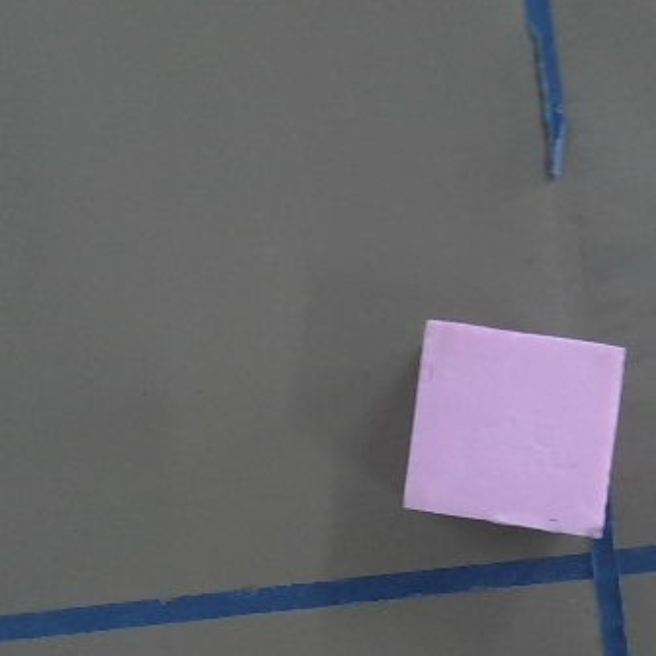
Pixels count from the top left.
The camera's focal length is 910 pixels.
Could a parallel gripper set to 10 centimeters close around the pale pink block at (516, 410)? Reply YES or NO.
YES
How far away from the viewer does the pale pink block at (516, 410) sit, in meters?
0.281
